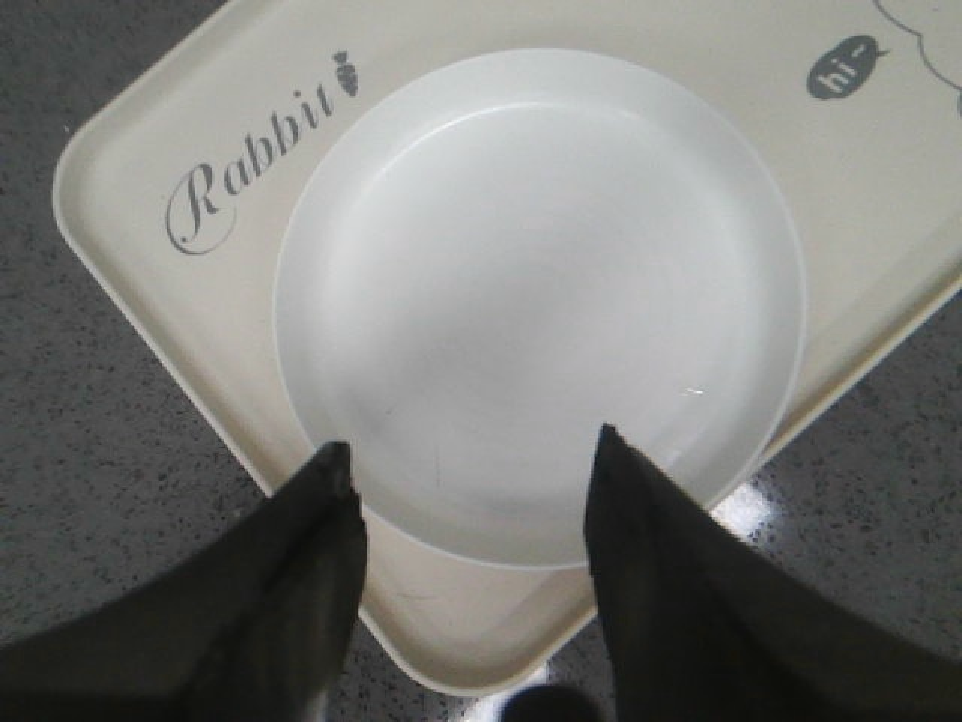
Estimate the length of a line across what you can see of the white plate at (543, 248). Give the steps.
Real size ≈ 18.5 cm
Opposite edges: (297, 412), (780, 195)
Size in the image = √((780 − 297)² + (412 − 195)²) = 530 px
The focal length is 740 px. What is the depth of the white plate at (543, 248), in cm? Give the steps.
Depth = focal length × real size / size in the image = 740 × 18.5 / 530 = 25.8 cm
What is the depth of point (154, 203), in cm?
29.9
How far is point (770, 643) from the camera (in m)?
0.067
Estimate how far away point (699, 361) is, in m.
0.264
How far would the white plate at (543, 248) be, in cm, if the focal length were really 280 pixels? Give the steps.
Depth = focal length × real size / size in the image = 280 × 18.5 / 530 = 9.8 cm
